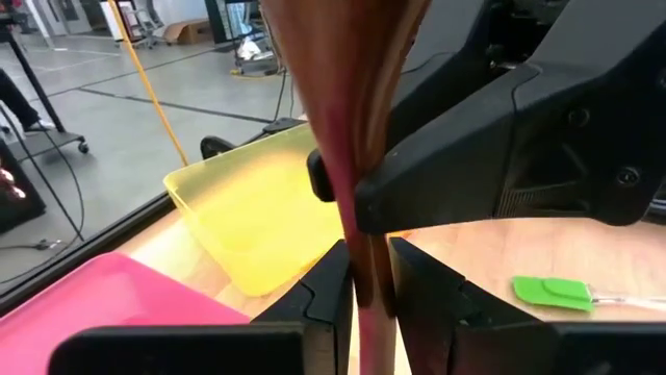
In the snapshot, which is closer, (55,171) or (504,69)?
(504,69)

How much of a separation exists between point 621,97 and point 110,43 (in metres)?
6.548

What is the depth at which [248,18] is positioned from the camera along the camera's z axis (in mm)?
4668

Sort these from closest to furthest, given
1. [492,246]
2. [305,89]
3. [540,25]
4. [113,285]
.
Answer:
[305,89] < [540,25] < [113,285] < [492,246]

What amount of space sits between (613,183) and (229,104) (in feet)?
12.114

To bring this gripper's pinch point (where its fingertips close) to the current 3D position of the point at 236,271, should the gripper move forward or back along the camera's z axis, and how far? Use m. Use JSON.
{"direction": "forward", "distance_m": 0.201}

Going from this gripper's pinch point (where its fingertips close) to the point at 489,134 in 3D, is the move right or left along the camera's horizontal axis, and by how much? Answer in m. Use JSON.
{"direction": "right", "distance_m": 0.023}

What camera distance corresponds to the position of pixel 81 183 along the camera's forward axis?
2.303 meters

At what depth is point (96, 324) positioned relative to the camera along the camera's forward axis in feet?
0.937

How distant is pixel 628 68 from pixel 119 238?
467 millimetres

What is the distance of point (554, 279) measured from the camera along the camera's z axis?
1.005 ft

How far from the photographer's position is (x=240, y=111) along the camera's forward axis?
3.274 metres

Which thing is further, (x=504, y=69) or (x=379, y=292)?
(x=504, y=69)

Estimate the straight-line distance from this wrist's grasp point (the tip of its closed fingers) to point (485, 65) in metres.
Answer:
0.075

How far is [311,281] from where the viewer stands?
75 mm

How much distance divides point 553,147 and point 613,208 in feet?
0.093

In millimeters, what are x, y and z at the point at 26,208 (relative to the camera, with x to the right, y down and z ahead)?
(-1816, 105, 1958)

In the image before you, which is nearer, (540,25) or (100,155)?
(540,25)

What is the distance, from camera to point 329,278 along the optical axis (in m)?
0.076

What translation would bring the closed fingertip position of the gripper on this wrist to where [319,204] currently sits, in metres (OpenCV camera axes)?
(-0.031, -0.001, 0.332)

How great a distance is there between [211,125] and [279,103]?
71.0 centimetres

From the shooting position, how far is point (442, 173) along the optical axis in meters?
0.074

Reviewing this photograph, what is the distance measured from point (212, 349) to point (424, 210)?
0.178ft

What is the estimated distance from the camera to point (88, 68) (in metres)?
4.366

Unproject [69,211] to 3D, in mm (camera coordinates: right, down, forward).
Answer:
(-1617, 127, 2024)

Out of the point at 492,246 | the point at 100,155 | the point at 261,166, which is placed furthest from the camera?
the point at 100,155

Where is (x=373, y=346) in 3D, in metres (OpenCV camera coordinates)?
(0.011, 0.044, 0.096)
